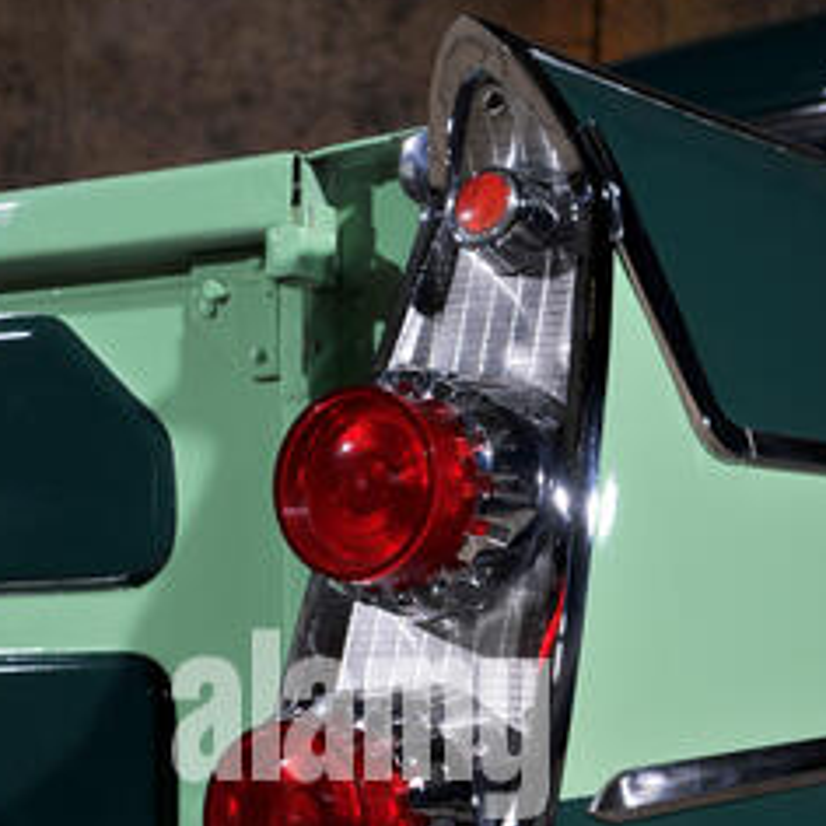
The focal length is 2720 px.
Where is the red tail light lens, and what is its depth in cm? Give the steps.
Pixel: (379, 488)
Edges: (278, 481), (481, 491)
Span in the image = sqrt((481 - 278)^2 + (491 - 481)^2) = 203 px
Physical span: about 9.4 cm
Distance = focal length * physical span / span in the image = 2720 * 9.4 / 203 = 126.0 cm
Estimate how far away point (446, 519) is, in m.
1.253
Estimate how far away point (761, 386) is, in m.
1.335
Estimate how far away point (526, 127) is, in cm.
130.4
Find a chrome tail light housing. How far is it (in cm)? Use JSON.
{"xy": [449, 572], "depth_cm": 127.0}
